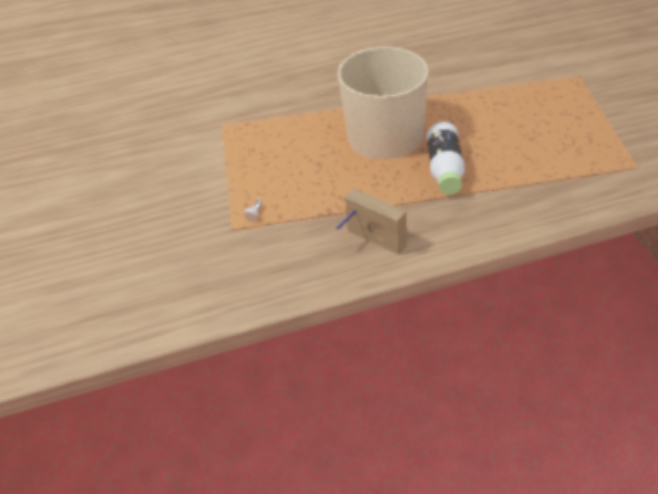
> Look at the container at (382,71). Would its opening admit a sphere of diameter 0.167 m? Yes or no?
no
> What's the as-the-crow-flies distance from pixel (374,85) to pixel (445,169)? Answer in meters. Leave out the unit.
0.204
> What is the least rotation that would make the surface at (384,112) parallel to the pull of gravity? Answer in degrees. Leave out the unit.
3
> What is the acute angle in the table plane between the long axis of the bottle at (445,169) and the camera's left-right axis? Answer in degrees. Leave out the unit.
90
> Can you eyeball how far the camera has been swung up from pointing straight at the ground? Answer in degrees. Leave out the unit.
46
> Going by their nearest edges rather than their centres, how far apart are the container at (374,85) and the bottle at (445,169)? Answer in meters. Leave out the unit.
0.011
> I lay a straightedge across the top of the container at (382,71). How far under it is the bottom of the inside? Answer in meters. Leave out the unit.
0.104
